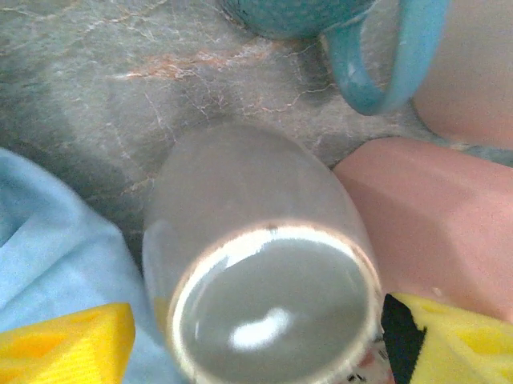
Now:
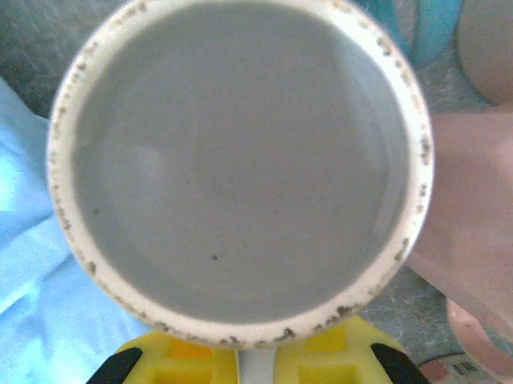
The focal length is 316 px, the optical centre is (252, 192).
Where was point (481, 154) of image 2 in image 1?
[433, 222]
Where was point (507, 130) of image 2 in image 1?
[455, 202]
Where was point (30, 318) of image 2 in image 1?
out of view
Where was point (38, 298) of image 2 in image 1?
out of view
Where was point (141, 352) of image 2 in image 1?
on the gripper
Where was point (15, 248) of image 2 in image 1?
out of view
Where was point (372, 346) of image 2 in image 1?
on the gripper
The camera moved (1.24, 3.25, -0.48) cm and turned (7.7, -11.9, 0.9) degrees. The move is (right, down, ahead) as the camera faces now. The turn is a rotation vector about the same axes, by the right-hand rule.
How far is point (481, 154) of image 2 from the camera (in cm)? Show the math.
Same point in image 1: (433, 222)
Lens distortion: small
Corrected for the turn = (433, 222) rotated by (-7.7, 11.9, -0.9) degrees = (541, 271)
Shift in y = 271 − 154 = 117 px
Pixels from centre = 271 − 192 = 79 px
Depth = (focal length × move down − pixels from centre × move ahead) ÷ shift = (316 × 3.25 − 79 × (-0.48)) ÷ 117 = (1027 − (-37.92)) ÷ 117 = 1064.92 ÷ 117 = 9.1 cm
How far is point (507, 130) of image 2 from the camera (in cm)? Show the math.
Same point in image 1: (455, 202)
Lens distortion: small
Corrected for the turn = (455, 202) rotated by (-7.7, 11.9, -0.9) degrees = (568, 247)
Shift in y = 247 − 130 = 117 px
Pixels from centre = 247 − 192 = 55 px
Depth = (focal length × move down − pixels from centre × move ahead) ÷ shift = (316 × 3.25 − 55 × (-0.48)) ÷ 117 = (1027 − (-26.4)) ÷ 117 = 1053.4 ÷ 117 = 9.0 cm
